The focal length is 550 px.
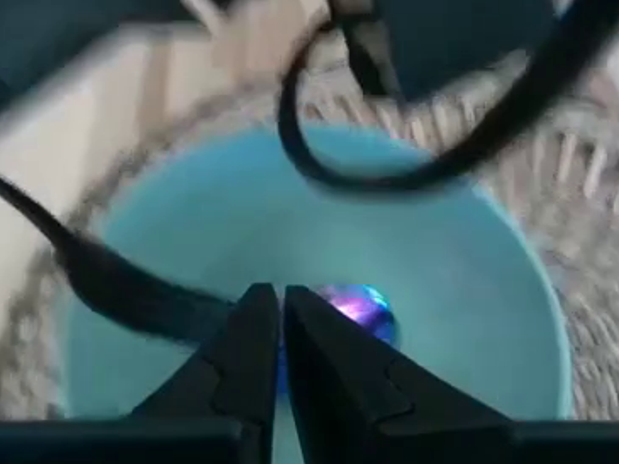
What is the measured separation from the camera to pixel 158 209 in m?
0.18

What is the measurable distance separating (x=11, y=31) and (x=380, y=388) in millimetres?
96

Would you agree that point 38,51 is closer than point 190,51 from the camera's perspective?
Yes

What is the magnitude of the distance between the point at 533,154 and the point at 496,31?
20.3 centimetres

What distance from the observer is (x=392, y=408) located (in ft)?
0.21

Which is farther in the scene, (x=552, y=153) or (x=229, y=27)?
(x=229, y=27)

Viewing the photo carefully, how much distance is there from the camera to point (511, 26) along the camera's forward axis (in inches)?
4.30

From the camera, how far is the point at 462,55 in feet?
0.37

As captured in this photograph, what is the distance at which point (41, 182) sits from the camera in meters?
0.29

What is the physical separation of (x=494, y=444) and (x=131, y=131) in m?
0.30

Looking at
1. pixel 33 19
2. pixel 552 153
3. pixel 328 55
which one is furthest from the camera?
pixel 328 55

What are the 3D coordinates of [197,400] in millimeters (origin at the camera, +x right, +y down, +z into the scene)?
(-13, 19, 62)

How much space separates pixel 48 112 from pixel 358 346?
30.1cm

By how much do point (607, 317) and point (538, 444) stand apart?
0.24 metres

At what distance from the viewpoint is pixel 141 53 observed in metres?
0.34

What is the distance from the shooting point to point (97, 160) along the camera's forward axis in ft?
0.97

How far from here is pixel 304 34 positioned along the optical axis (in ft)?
1.16

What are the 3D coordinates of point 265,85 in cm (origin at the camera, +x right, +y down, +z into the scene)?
(-2.7, -8.6, 31.7)

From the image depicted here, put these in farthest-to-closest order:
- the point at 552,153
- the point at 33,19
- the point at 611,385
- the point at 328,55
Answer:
the point at 328,55 > the point at 552,153 > the point at 611,385 > the point at 33,19

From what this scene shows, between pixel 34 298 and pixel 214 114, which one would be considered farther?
pixel 214 114

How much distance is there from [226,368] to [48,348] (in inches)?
7.39

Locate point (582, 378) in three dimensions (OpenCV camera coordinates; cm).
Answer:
(10.7, 5.8, 23.7)

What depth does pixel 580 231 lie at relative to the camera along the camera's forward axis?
0.903 feet
